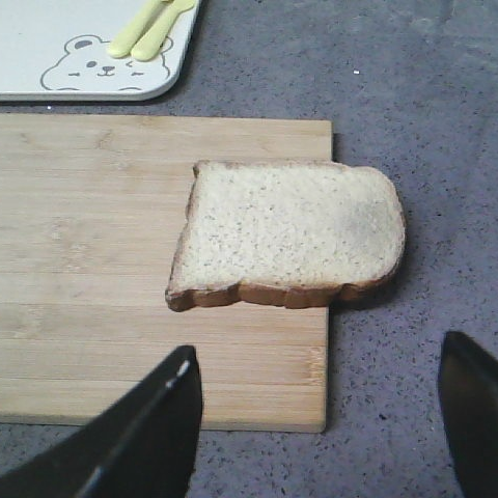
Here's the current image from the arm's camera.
### I'm curious how wide the bread is. Measure in mm.
roughly 137 mm

### How much distance separates the camera from the bread, in mm?
roughly 311 mm

### For the log: distance between the bread at (285,232) and the wooden cutting board at (110,260), in mm?
roughly 112 mm

